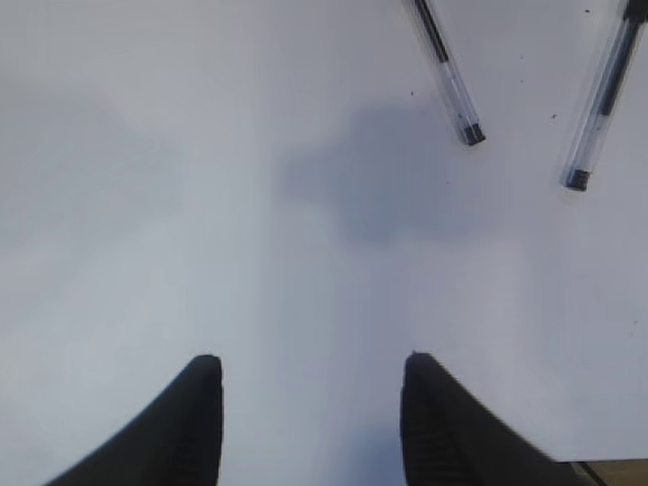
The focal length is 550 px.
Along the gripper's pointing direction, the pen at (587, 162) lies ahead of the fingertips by 16 centimeters.
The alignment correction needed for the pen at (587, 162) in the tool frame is 13 centimeters right and 2 centimeters up.
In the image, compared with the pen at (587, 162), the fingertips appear lower.
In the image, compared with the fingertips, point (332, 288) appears higher.
